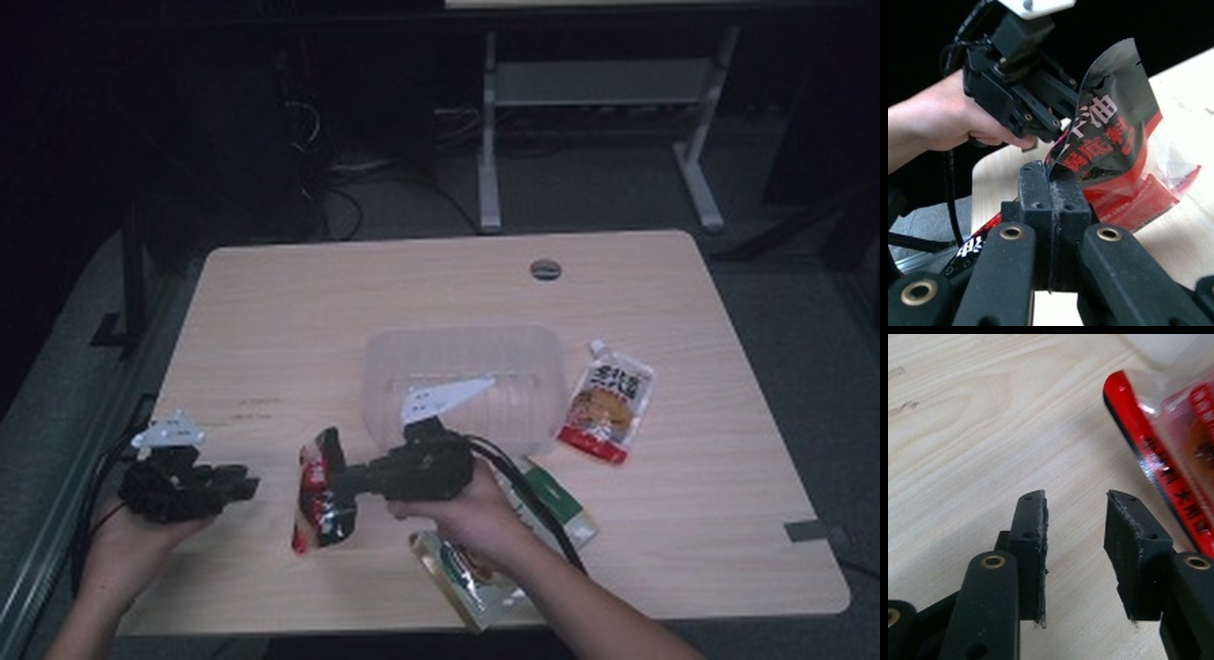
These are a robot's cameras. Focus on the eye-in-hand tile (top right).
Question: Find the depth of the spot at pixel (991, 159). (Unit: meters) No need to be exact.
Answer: Around 0.40 meters.

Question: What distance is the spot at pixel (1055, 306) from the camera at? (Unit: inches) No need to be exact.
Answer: 8 inches.

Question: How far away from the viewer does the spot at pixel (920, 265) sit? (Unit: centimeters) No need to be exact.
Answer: The depth is 123 centimeters.

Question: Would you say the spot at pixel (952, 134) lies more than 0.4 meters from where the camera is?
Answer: No.

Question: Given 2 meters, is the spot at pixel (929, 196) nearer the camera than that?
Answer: Yes.

